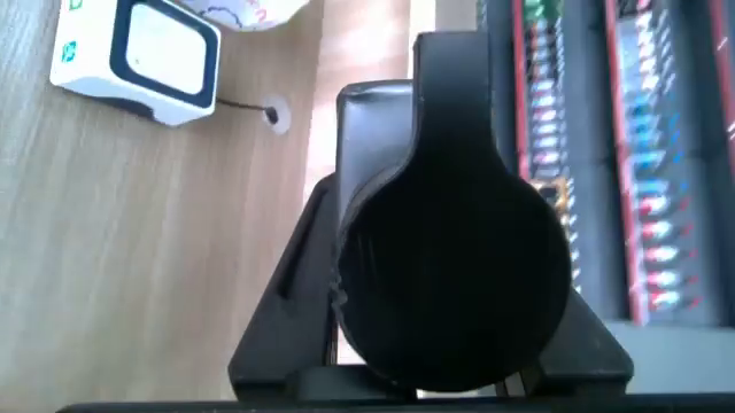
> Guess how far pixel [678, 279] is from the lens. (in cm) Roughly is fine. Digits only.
169
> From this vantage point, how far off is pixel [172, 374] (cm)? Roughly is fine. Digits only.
39
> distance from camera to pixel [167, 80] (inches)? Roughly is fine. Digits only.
13
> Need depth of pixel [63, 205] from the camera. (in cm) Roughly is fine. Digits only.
31
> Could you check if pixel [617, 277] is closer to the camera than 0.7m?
No.
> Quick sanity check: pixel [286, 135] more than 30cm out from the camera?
Yes.
